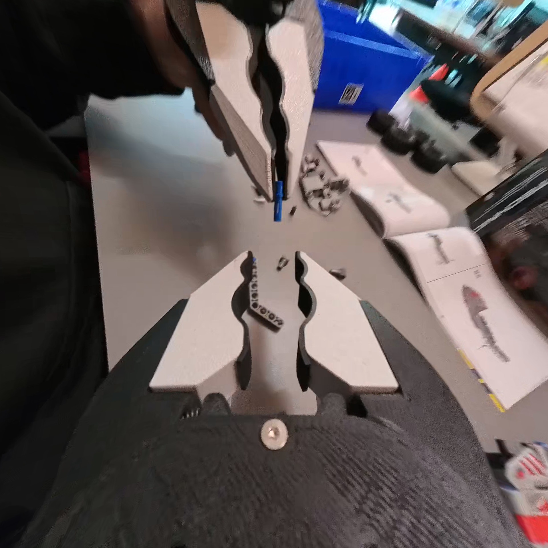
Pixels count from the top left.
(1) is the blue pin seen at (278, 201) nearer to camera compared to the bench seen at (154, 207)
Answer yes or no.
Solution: Yes
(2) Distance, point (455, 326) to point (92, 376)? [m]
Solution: Best guess: 0.314 metres.
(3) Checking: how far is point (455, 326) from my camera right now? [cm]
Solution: Roughly 23.6 centimetres.
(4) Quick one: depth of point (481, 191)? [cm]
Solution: Its depth is about 42.1 centimetres.
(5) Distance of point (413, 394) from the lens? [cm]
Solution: Close to 6.1 centimetres.
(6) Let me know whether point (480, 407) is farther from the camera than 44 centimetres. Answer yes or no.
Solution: No
